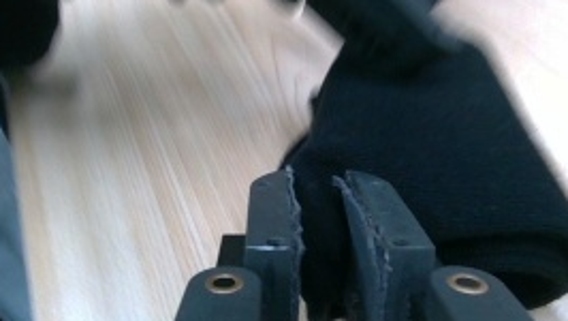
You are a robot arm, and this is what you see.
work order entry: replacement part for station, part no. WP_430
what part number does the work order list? the part number listed is WP_430.
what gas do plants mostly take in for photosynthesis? carbon dioxide
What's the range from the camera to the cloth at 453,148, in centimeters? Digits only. 10
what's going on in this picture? a dark gripper is reaching toward some black fabric on a light wooden surface, with a few blurry dark shapes near the top.
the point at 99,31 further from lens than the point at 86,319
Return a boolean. true
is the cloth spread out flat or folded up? folded up
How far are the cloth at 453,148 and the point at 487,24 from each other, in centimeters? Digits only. 13
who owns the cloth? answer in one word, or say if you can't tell unknown
